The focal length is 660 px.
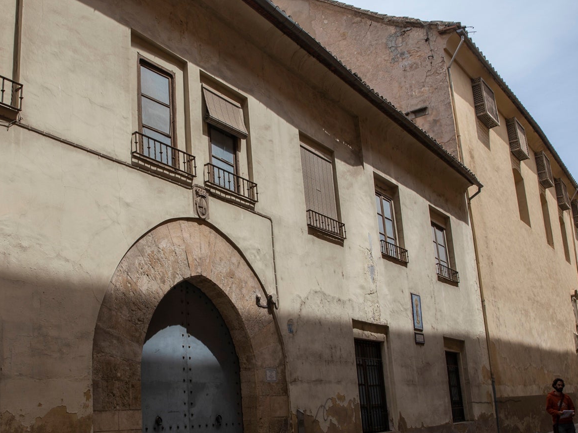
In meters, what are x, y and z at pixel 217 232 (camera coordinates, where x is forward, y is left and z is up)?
(8.57, 0.94, -0.20)

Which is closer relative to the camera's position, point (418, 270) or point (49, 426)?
point (49, 426)

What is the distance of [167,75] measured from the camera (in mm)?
8505

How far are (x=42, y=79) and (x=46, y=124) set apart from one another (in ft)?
1.58

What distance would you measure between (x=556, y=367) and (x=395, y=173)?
12.2 meters

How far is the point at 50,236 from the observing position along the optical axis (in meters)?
6.08

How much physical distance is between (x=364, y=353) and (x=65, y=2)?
7.62 meters

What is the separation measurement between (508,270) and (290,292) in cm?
1196

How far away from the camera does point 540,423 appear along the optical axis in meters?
19.7

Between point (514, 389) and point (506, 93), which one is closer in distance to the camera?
point (514, 389)

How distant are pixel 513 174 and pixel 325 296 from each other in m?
15.1

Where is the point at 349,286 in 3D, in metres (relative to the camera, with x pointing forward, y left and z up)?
(11.31, -1.00, -1.19)

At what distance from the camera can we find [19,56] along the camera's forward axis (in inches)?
247

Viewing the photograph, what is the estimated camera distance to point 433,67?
18.7 m

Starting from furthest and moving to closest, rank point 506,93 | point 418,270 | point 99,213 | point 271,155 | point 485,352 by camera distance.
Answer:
point 506,93, point 485,352, point 418,270, point 271,155, point 99,213

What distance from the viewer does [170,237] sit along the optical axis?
768 cm

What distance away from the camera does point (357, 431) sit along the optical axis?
1056cm

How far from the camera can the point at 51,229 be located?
609 cm

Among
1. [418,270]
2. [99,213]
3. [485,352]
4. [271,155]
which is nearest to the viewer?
[99,213]

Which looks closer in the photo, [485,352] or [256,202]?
[256,202]

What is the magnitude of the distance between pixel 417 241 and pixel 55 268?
9.76 metres

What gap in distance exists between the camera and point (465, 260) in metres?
16.8

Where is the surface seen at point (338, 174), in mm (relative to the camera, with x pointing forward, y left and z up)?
(11931, -858, 745)
